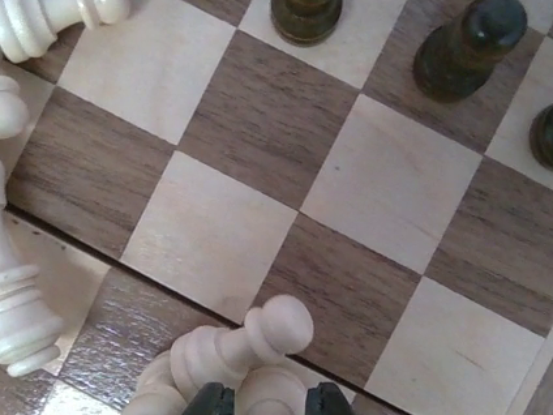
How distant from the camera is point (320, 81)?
0.373 ft

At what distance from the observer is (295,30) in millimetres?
108

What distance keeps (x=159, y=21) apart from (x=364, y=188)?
5.8 centimetres

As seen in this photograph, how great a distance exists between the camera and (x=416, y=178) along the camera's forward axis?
113mm

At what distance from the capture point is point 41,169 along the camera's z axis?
11.3cm

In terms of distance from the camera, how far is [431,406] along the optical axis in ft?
0.37

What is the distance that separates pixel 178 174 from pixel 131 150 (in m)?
0.01

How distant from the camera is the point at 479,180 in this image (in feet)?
0.37

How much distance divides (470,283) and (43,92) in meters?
0.10

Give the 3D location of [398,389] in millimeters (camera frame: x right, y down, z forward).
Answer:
(27, 40, 112)

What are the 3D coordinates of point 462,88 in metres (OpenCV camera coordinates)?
(0.038, -0.025, 0.107)

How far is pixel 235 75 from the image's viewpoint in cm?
11.4

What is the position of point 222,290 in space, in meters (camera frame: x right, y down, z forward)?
(-0.012, 0.018, 0.112)

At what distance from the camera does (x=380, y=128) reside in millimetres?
113

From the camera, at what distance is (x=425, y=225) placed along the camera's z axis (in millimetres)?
113

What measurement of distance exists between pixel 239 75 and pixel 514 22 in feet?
0.18

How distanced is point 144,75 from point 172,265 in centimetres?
4.3

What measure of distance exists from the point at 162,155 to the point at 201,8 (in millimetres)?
34
